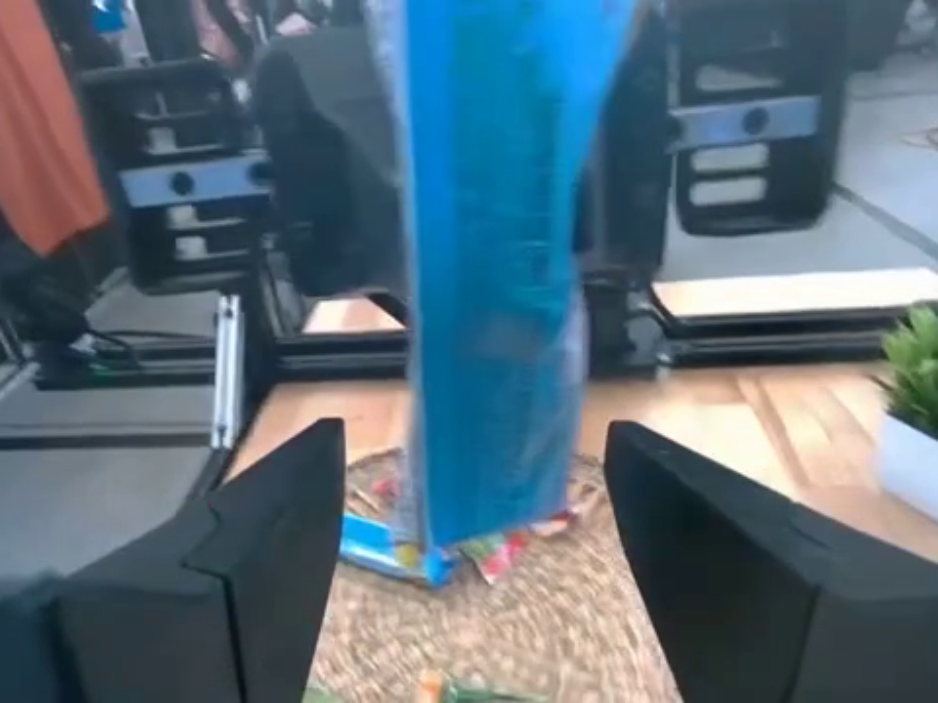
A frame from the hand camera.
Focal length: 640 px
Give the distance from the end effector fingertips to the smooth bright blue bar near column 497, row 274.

33 mm

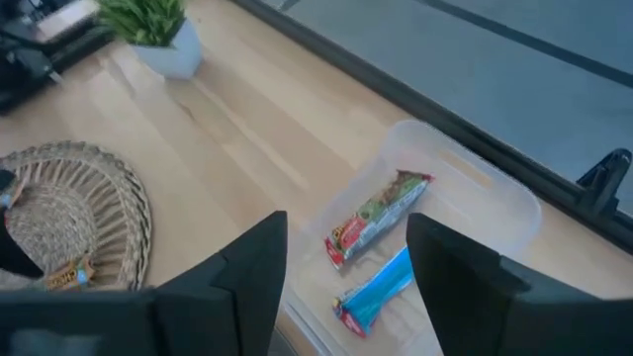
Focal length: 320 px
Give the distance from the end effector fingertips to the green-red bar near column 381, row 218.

211 mm

